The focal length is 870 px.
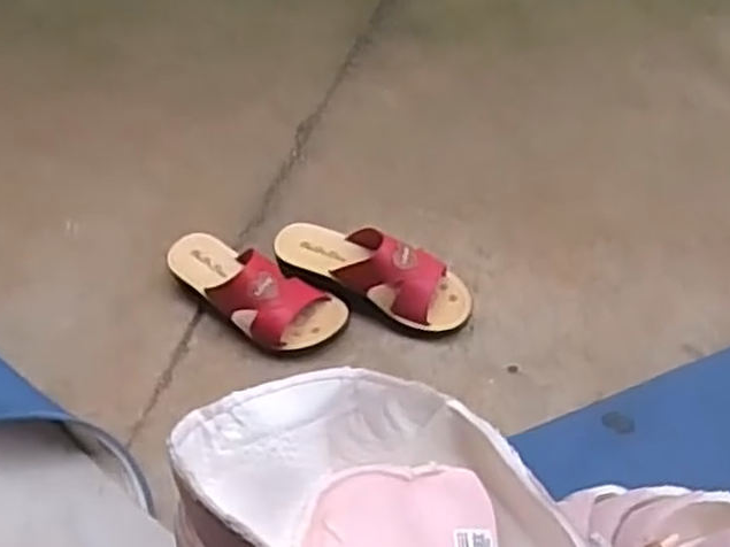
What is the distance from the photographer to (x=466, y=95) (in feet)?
3.718

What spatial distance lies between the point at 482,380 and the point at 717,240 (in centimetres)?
33.3

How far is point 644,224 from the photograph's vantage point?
99.0cm

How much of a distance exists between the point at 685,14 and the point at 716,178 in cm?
30.6

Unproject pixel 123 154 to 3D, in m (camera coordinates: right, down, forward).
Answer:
(-0.316, -0.156, 1.151)

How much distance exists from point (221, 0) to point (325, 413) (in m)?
1.142

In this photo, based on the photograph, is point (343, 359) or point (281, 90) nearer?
point (343, 359)

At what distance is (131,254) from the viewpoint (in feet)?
3.408

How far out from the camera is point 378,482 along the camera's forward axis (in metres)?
0.395

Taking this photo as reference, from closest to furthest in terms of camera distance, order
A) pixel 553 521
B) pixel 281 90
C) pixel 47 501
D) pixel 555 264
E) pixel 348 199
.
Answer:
pixel 553 521, pixel 47 501, pixel 555 264, pixel 348 199, pixel 281 90

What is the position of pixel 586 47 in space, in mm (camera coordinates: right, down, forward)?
(300, -306, 1157)

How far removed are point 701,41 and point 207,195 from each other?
0.698m

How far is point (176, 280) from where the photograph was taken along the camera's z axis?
0.992 meters

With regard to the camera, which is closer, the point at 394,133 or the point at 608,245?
the point at 608,245

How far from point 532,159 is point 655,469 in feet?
1.404

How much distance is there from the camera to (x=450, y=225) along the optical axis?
101.1 cm

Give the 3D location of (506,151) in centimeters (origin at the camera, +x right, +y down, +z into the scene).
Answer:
(17.5, -15.2, 106.5)

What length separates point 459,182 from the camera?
1050 mm

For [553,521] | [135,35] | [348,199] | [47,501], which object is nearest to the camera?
[553,521]

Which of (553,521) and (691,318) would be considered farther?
(691,318)

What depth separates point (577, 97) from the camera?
1.105m

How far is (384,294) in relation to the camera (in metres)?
0.927

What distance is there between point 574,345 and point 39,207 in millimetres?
690
